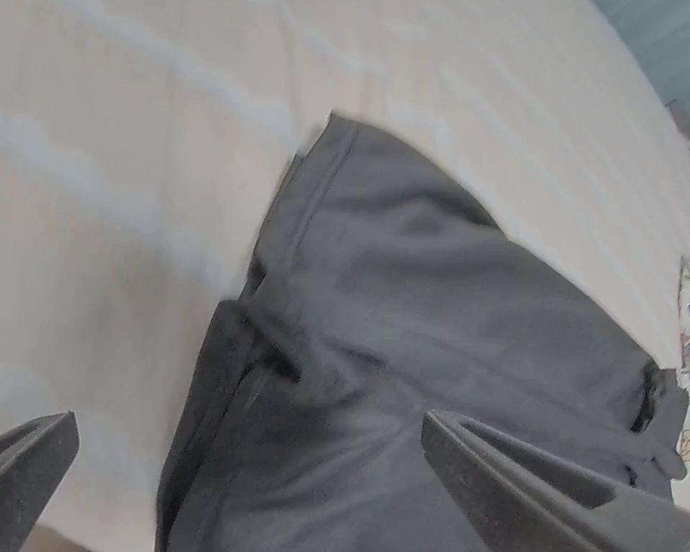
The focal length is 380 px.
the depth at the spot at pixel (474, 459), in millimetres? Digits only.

80

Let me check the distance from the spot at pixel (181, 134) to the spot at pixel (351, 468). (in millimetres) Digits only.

157

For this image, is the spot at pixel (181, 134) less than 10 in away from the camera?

yes

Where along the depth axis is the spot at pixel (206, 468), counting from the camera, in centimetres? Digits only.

11.7

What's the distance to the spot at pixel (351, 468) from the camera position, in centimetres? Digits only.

15.5

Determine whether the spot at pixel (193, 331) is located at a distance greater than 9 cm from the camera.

yes

